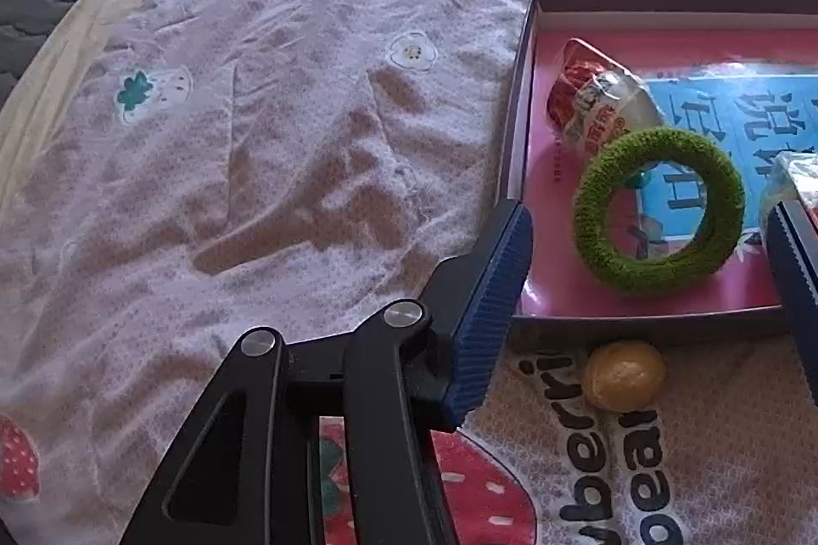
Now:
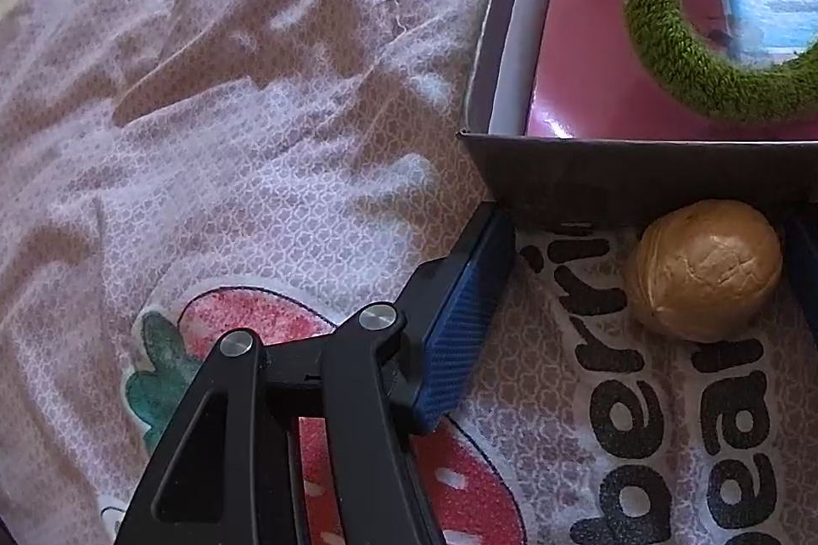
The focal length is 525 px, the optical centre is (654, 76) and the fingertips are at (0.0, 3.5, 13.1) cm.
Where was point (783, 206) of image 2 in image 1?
[666, 343]
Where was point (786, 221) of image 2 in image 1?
[669, 349]
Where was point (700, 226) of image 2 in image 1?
[617, 356]
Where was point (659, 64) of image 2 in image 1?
[594, 268]
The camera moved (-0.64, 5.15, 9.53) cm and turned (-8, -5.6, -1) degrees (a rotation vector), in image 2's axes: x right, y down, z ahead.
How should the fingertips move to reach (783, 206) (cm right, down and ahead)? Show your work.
Match in image 1: (666, 343)
Lens distortion: too large to triangulate
Estimated depth ≈ 11.4 cm
Right of the camera ≈ 2.9 cm
Down from the camera ≈ 3.0 cm
From the fingertips = (right, down, depth) - fingertips = (2.9, 3.0, 11.4) - (0.0, 3.5, 13.1) = (2.9, -0.5, -1.7) cm
Between the fingers? maybe
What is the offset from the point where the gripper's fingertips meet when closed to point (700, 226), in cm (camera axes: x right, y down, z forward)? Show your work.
Match in image 1: (617, 356)
Lens distortion: too large to triangulate
Estimated depth ≈ 9.9 cm
Right of the camera = (x - centre x) × depth / focal length = (700 - 654) × 9.9 / 525 = 0.9 cm
Down from the camera = (y - centre y) × depth / focal length = (226 - 76) × 9.9 / 525 = 2.8 cm
From the fingertips = (right, down, depth) - fingertips = (0.9, 2.8, 9.9) - (0.0, 3.5, 13.1) = (0.9, -0.7, -3.2) cm
Between the fingers? maybe
